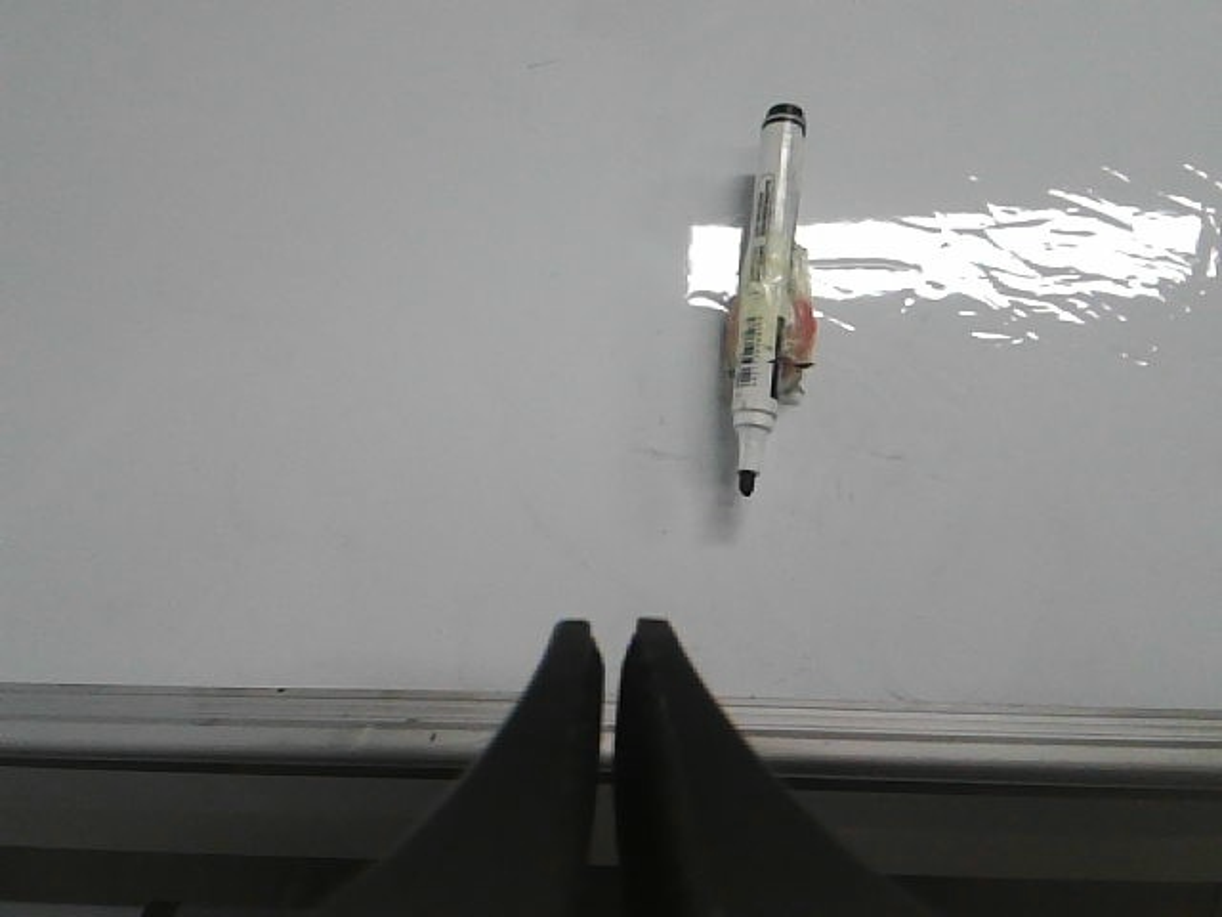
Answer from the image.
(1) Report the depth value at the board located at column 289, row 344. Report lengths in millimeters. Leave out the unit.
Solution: 325
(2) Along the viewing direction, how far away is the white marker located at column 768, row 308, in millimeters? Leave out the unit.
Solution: 300
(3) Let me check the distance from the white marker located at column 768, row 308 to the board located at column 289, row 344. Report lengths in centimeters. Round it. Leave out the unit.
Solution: 16
